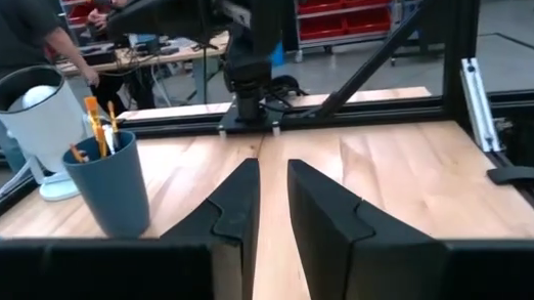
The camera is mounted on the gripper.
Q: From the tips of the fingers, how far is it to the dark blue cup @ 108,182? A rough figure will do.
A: 31 cm.
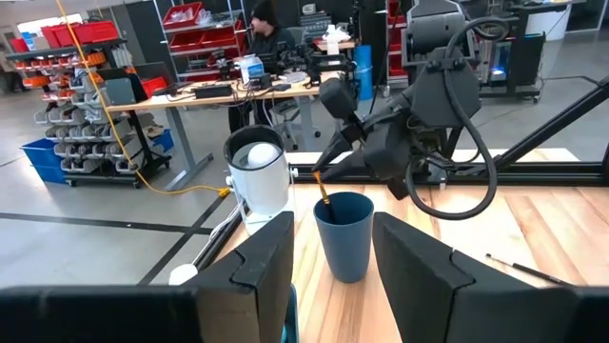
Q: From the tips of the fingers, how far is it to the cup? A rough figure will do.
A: 31 cm.
